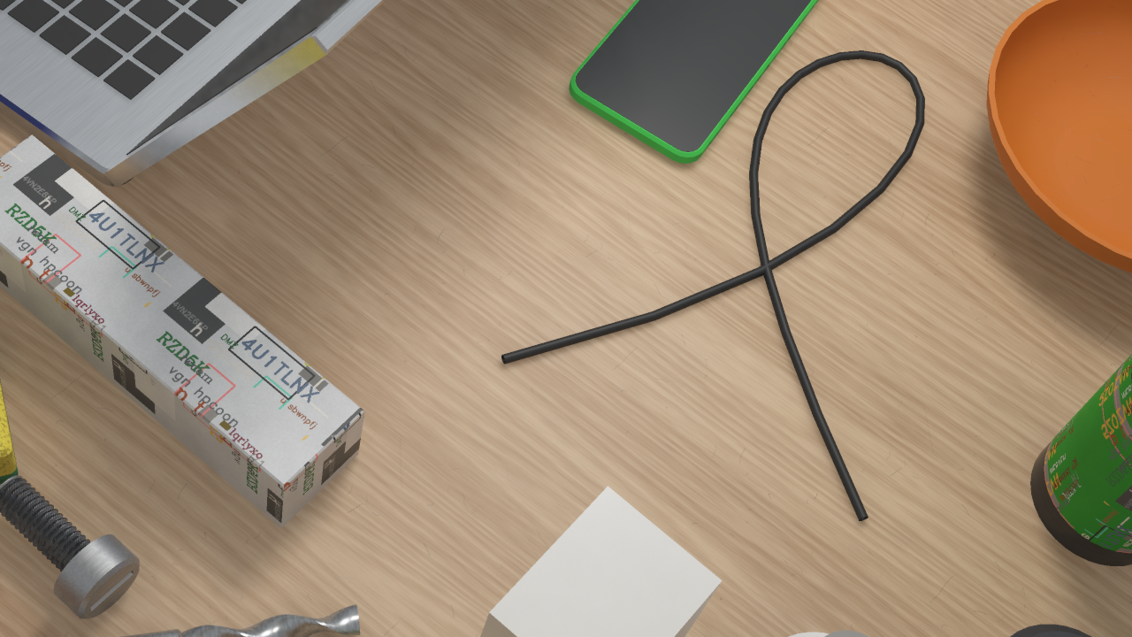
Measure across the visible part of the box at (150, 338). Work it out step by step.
Real span ≈ 5.7 cm
Endpoints: (113, 382), (203, 277)
Span in the image = √((203 − 113)² + (382 − 277)²) = 138 px
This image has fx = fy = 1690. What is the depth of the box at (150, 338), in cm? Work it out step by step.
Depth = focal length × real span ÷ span in the image = 1690 × 5.7 ÷ 138 = 69.8 cm
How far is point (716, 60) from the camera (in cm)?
83.4
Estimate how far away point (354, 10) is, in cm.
57.8
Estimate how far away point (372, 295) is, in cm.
74.2
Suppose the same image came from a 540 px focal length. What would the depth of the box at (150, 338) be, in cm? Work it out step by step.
Depth = focal length × real span ÷ span in the image = 540 × 5.7 ÷ 138 = 22.3 cm
